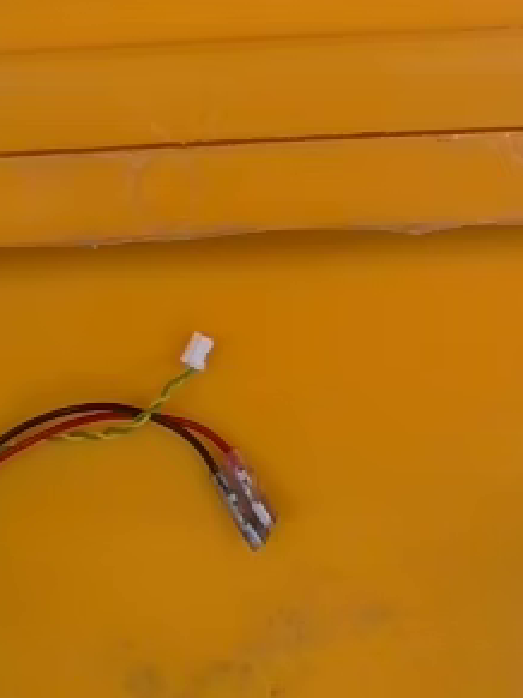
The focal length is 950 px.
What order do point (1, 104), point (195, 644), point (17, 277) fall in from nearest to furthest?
1. point (1, 104)
2. point (17, 277)
3. point (195, 644)

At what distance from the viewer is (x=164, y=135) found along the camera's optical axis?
163 mm

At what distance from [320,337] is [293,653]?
0.09 meters

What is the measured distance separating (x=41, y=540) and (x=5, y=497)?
15 millimetres

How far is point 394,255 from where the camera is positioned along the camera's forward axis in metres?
0.23

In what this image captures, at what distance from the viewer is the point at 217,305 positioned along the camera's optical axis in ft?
0.77

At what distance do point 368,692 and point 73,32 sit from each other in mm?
191

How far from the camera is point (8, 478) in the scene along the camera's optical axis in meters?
0.24

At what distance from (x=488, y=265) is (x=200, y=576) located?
110 mm

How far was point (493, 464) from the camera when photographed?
250mm

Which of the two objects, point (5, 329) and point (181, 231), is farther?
point (5, 329)

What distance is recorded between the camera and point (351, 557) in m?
0.25

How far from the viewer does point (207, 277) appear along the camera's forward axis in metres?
0.23

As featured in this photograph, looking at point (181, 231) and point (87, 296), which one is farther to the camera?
point (87, 296)

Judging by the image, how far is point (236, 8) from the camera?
21.9cm

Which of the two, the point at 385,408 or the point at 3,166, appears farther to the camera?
the point at 385,408

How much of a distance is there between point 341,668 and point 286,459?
6.4 centimetres

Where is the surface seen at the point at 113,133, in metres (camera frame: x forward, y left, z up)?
(0.162, 0.025, 0.037)

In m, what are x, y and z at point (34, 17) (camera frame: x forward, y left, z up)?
(0.217, 0.052, 0.076)

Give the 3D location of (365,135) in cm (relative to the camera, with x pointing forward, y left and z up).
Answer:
(16.4, -1.8, 3.6)

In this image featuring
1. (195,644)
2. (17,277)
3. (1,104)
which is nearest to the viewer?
(1,104)

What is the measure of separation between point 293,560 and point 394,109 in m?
0.13

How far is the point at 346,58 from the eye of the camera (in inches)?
6.34
